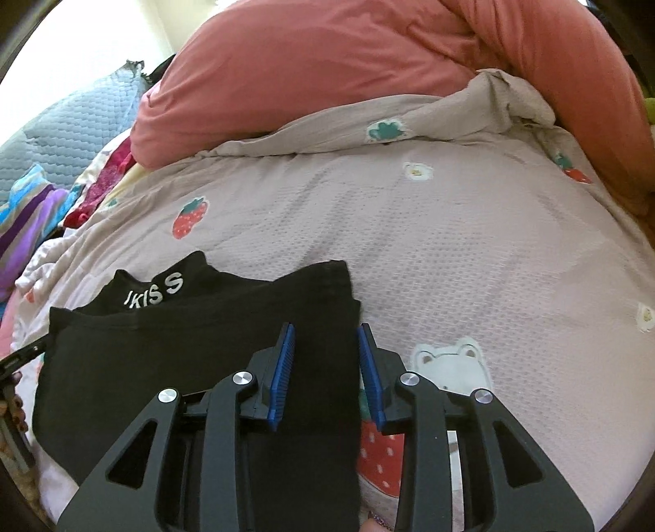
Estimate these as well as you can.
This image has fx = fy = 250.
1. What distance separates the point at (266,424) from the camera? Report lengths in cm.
6.7 cm.
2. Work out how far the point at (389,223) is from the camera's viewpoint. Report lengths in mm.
195 mm.
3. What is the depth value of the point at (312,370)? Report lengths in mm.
126 mm.
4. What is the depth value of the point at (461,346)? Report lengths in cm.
12.5 cm.
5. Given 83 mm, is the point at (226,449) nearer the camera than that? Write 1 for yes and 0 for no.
1
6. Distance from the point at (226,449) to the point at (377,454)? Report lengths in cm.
8.8 cm.
